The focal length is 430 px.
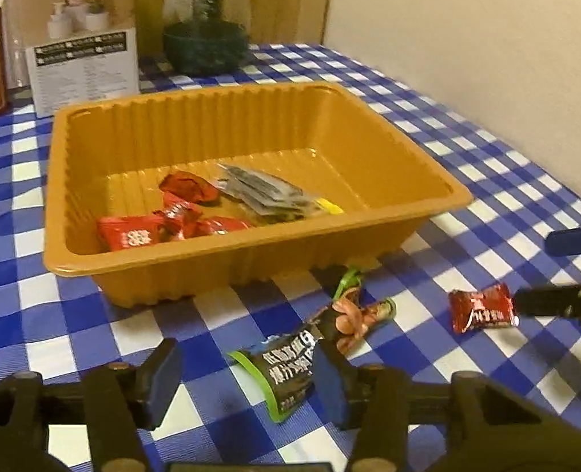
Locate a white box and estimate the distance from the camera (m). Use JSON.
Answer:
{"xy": [83, 30], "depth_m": 0.401}

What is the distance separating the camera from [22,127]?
0.414 m

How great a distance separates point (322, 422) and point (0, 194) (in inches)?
12.72

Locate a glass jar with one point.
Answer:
(206,16)

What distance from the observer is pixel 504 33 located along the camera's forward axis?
0.480m

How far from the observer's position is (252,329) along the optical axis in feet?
0.828

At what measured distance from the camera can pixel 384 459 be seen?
0.063 meters

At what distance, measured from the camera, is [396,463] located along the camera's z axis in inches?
2.44

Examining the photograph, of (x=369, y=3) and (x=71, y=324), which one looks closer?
(x=71, y=324)

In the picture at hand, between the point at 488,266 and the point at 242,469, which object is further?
the point at 488,266

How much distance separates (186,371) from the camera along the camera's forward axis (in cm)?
22.4

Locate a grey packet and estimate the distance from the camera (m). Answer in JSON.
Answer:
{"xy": [266, 190], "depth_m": 0.301}

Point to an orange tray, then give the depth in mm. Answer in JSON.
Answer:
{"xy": [374, 248], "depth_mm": 305}

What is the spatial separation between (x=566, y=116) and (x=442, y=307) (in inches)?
14.02

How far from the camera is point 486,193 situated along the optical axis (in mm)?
424

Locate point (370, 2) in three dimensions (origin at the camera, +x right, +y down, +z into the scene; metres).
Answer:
(0.147, -0.401, 0.652)

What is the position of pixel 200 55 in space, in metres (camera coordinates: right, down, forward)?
(-0.119, -0.247, 0.539)

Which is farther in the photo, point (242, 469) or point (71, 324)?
point (71, 324)

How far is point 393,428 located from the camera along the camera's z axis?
73 mm

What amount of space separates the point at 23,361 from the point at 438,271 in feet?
0.961

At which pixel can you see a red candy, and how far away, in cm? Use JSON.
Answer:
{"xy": [483, 308], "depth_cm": 27.4}

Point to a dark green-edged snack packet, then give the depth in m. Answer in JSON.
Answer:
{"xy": [289, 356], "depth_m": 0.216}

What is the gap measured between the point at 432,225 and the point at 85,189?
0.285 m
